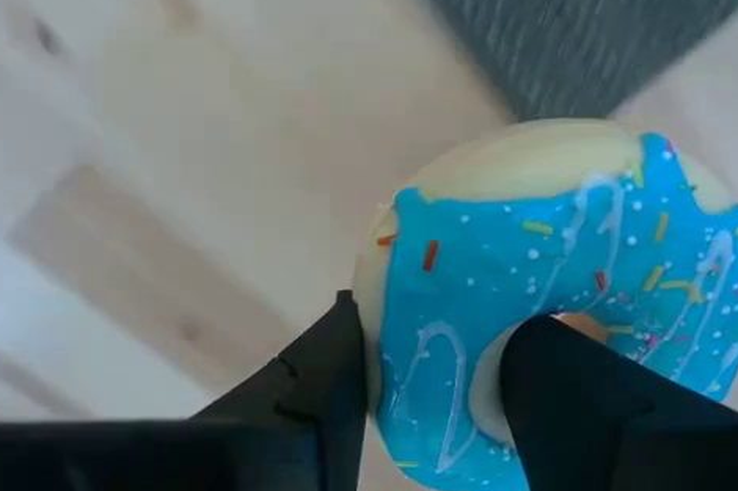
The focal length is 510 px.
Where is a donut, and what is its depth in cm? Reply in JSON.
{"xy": [562, 218], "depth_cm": 7.5}
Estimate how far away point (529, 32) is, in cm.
13.6
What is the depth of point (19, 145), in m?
0.136
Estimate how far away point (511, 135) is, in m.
0.084
